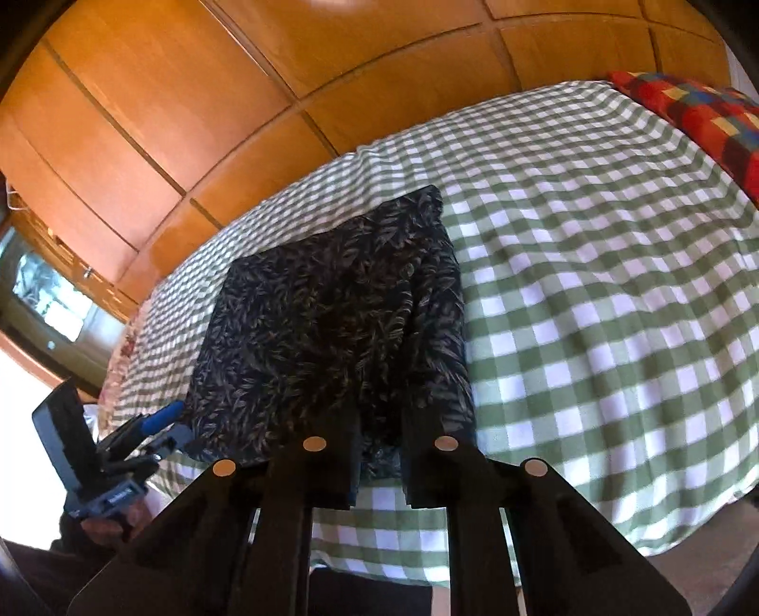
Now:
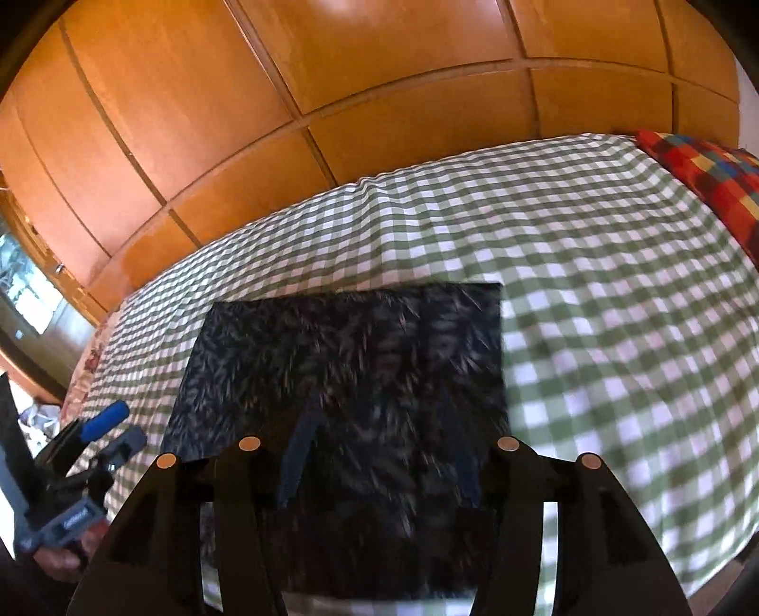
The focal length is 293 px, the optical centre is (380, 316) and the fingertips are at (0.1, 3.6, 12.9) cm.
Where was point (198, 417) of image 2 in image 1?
[220, 346]
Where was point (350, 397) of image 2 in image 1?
[325, 289]
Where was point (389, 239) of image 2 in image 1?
[377, 190]
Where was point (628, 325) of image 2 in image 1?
[588, 232]
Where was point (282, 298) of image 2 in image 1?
[288, 244]
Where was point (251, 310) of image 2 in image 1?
[263, 258]
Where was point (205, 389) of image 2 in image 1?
[226, 324]
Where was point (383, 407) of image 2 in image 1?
[343, 288]
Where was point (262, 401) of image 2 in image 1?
[267, 318]
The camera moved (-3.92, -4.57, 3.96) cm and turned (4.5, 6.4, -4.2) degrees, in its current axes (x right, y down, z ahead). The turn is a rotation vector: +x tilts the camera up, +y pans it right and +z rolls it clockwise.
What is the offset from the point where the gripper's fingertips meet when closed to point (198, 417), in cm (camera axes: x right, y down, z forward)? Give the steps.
In image 1: (220, 346)
Lens distortion: too large to triangulate
Estimated depth ~ 19.2 cm
Right of the camera ~ -14.6 cm
Down from the camera ~ 8.1 cm
Offset = (right, down, depth) - fingertips = (-14.6, 8.1, 19.2) - (0.1, 3.6, 12.9) = (-14.7, 4.5, 6.3) cm
Between the fingers? no
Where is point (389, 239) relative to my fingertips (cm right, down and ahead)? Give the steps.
In image 1: (377, 190)
Lens distortion: small
Corrected for the turn = (377, 190) rotated by (-4.5, -6.4, 4.2) degrees = (353, 215)
Disparity in x = 353 - 389 = -36 px
Pixels from centre = 353 - 380 = -27 px
Depth = (focal length * move right - pixels from centre * move ahead) / disparity = (293 * (-3.92) - (-27) * 3.96) / (-36) = (-1148.56 - (-106.92)) / (-36) = -1041.64 / (-36) = 28.9 cm
Right of the camera ~ 1.0 cm
Down from the camera ~ -7.8 cm
Offset = (right, down, depth) - fingertips = (1.0, -7.8, 28.9) - (0.1, 3.6, 12.9) = (0.9, -11.4, 16.0) cm
Between the fingers? no
